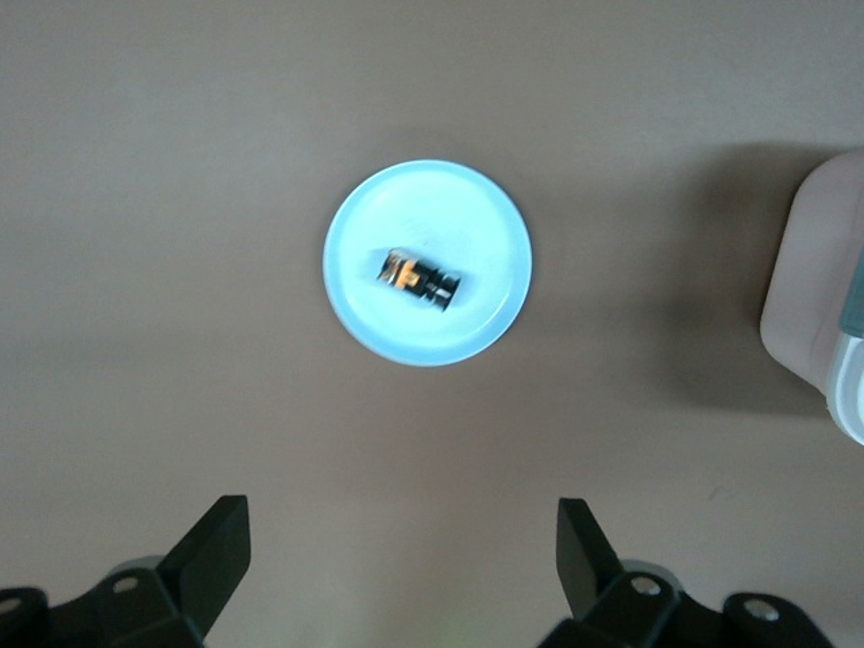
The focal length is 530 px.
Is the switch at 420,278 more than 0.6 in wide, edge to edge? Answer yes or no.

yes

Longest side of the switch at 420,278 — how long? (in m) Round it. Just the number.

0.07

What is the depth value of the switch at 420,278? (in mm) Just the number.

455

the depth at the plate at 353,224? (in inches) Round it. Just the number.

18

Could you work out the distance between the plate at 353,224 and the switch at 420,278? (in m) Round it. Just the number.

0.08

